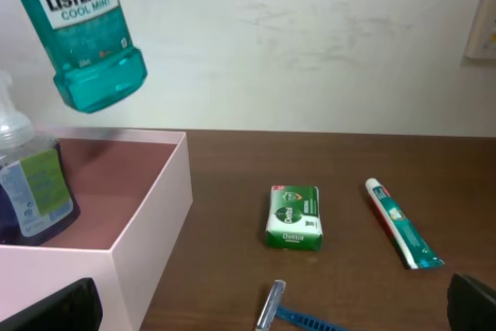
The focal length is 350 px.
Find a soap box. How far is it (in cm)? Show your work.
Pixel: (293, 226)
Endpoints: (268, 218), (319, 218)
Span in the image = 319 - 268 = 51 px
Real span ≈ 5.3 cm
Distance = focal length × real span / span in the image = 350 × 5.3 / 51 = 36.4 cm
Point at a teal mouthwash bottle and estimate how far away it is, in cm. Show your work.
Pixel: (73, 9)
Endpoints: (46, 49), (122, 13)
Span in the image = √((122 - 46)² + (49 - 13)²) = 84 px
Real span ≈ 6.1 cm
Distance = focal length × real span / span in the image = 350 × 6.1 / 84 = 25.4 cm
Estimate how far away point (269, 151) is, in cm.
55.6
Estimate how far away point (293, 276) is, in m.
0.33
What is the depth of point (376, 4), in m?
0.52
